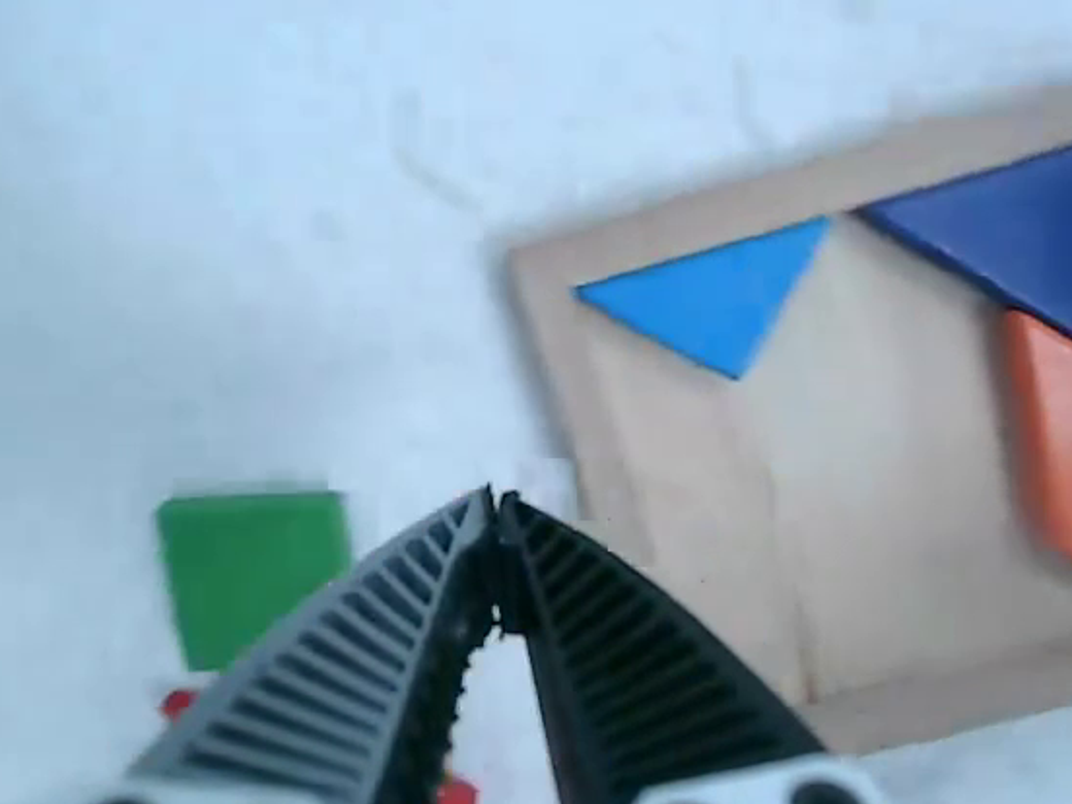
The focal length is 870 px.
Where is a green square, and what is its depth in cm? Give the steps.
Position in the image: (249, 568)
Endpoints: (167, 589), (351, 554)
Apparent size = sqrt((351 - 167)**2 + (589 - 554)**2) = 187 px
Physical size ~ 3.7 cm
Depth = focal length * physical size / apparent size = 870 * 3.7 / 187 = 17.2 cm
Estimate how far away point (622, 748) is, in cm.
8.3
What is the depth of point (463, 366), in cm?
17.0
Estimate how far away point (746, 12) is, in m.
0.154
